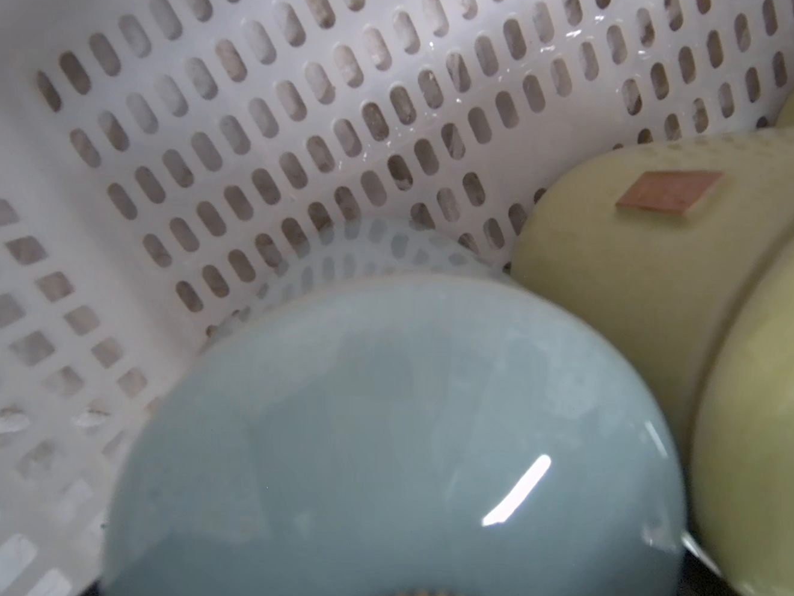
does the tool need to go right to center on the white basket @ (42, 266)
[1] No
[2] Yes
[1]
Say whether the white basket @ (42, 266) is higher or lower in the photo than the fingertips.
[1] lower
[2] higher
[2]
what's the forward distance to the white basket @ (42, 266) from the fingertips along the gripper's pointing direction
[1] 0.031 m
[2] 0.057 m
[1]
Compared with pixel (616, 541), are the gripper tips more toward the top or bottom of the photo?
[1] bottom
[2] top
[2]
